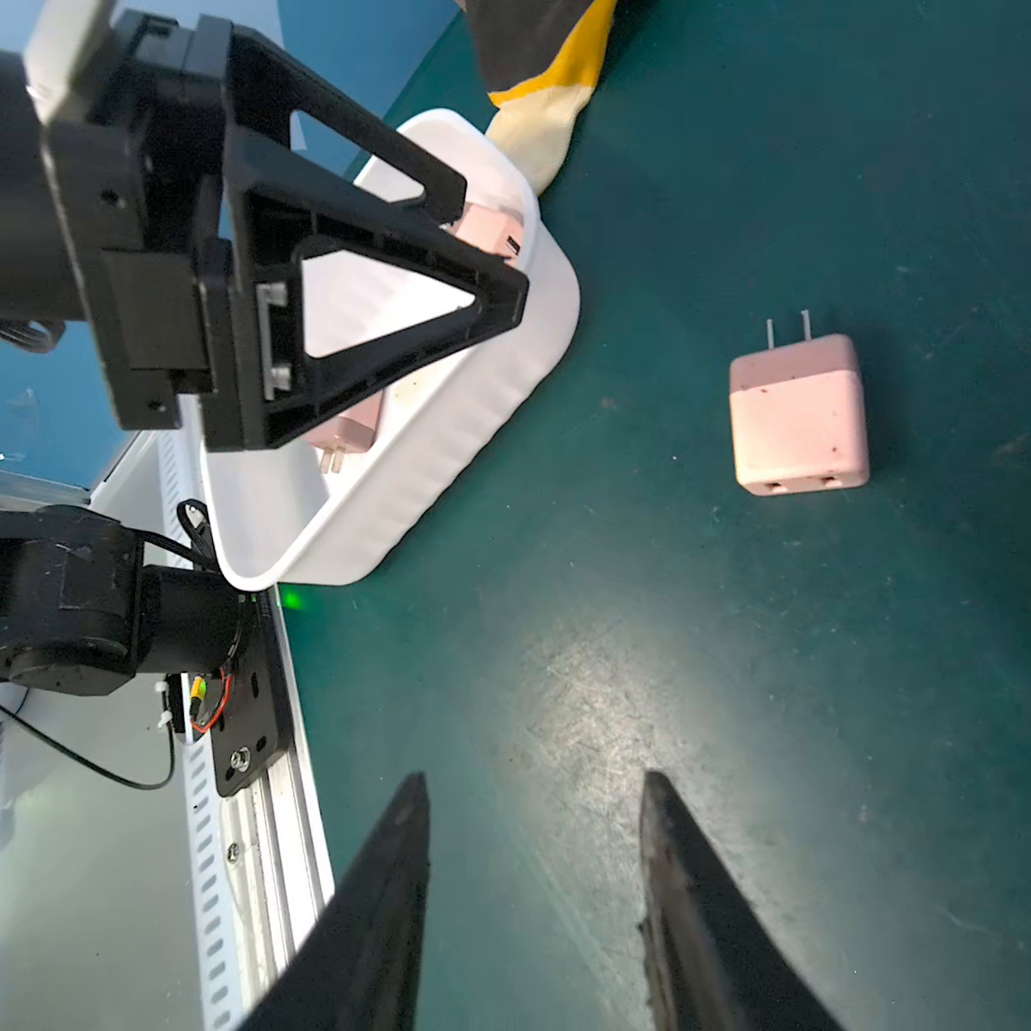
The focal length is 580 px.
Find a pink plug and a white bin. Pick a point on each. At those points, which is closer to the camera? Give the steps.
Pink plug: pixel (798, 392), depth ≈ 20.1 cm
White bin: pixel (340, 527), depth ≈ 28.1 cm
Compare the depths: 20.1 < 28.1
Closer: pink plug
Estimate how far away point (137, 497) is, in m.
0.582
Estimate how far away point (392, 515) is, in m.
0.299
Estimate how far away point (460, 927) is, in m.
0.254
